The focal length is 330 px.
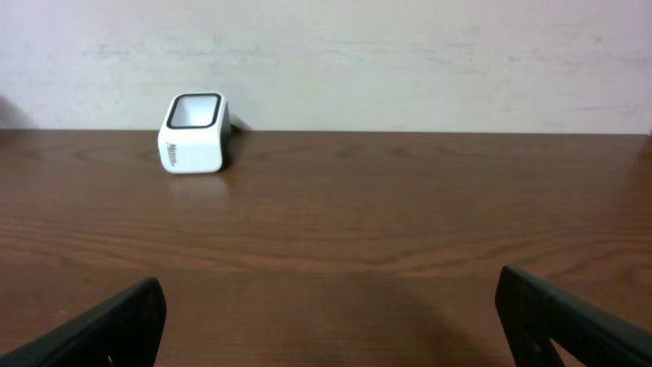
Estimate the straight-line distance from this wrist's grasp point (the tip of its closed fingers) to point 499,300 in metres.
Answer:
0.051

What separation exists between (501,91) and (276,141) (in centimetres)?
39.3

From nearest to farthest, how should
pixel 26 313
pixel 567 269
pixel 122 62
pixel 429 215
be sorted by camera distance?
pixel 26 313 < pixel 567 269 < pixel 429 215 < pixel 122 62

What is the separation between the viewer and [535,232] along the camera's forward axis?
1.183ft

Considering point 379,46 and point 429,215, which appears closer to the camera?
point 429,215

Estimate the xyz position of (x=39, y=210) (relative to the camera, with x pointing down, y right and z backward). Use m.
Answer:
(0.036, -0.355, -0.409)

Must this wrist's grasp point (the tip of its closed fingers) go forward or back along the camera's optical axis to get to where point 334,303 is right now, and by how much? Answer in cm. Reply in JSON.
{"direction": "forward", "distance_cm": 19.3}

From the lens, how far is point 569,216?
385 millimetres

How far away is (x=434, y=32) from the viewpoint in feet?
1.686

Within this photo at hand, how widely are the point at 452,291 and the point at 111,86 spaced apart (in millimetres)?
631

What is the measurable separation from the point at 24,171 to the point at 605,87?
3.062 ft

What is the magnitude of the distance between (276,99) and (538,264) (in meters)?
0.453

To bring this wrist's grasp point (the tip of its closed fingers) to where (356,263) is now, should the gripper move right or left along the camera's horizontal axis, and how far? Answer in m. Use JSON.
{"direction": "right", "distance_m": 0.033}

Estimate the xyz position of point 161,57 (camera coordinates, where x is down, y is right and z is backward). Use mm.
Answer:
(-210, -272, -553)

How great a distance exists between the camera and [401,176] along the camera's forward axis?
46.7cm

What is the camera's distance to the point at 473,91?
0.559 meters

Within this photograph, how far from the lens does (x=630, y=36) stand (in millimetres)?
508

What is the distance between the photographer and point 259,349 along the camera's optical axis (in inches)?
9.95

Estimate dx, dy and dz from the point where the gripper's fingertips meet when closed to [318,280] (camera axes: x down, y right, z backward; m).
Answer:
(0.058, -0.004, -0.214)

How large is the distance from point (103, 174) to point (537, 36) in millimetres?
695

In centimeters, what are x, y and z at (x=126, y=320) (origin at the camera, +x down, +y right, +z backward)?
(3.2, -4.6, -7.6)

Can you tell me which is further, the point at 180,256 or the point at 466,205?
the point at 466,205

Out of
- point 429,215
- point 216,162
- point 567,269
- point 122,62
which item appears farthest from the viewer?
point 122,62

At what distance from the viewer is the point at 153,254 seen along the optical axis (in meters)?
0.342

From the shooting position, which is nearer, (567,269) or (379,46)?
(567,269)

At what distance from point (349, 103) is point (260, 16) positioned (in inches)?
7.86

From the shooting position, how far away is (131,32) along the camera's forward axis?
0.535 metres
